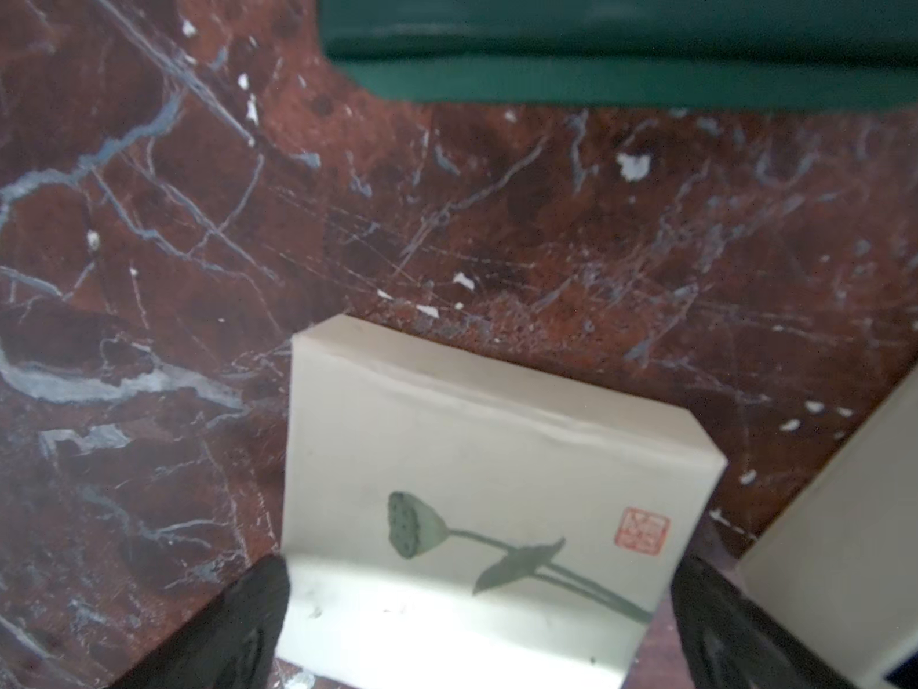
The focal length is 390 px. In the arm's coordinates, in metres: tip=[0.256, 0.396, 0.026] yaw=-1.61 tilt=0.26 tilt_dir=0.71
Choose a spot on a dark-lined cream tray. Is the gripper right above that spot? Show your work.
Dark-lined cream tray: at (898, 471)
Spot straight below the gripper: (479, 573)
Gap right in the picture: about 0.081 m
Gap up in the picture: about 0.034 m
Picture right, in the arm's axes = (cos(yaw), sin(yaw)) = (cos(-1.61), sin(-1.61)) = (-0.039, -0.999)
Picture up, in the arm's axes = (-sin(yaw), cos(yaw)) = (0.999, -0.039)
Move = gap right * picture right + gap up * picture up = 0.081 * (-0.039, -0.999) + 0.034 * (0.999, -0.039) = (0.031, -0.082) m
New position = tip + move = (0.256, 0.396) + (0.031, -0.082) = (0.287, 0.314) m
Length of the move = sqrt(0.031^2 + (-0.082)^2) = 0.088 m
Lined up (within 0.02 m)? 0.088 >= 0.02, so no
